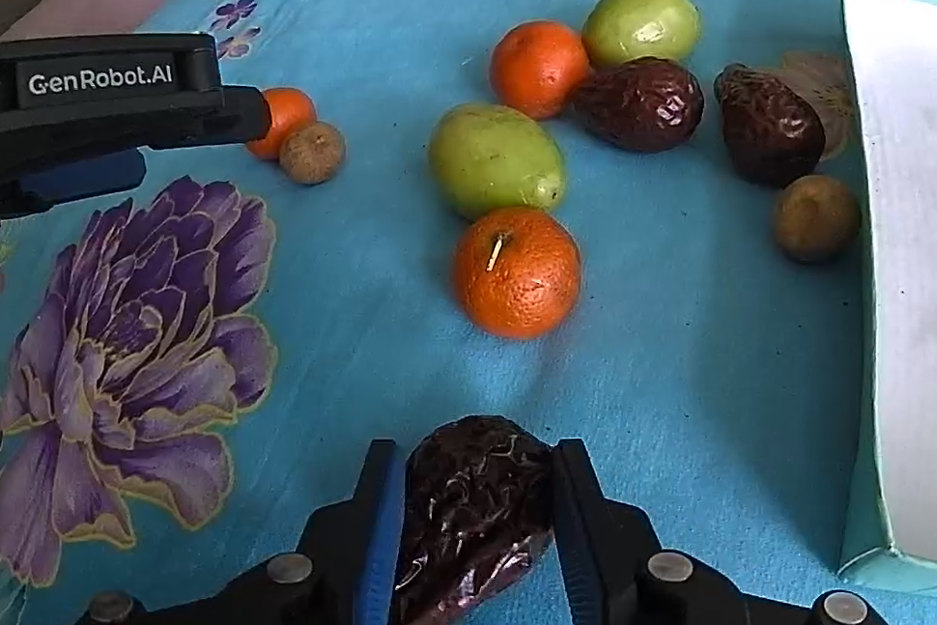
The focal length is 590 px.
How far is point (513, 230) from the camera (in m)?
0.15
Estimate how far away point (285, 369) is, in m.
0.18
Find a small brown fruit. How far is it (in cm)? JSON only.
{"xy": [814, 217], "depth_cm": 13.8}
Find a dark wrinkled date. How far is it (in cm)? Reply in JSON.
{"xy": [473, 509], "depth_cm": 11.4}
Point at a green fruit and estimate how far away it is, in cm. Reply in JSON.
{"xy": [495, 159], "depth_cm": 16.8}
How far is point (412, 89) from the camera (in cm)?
25.4
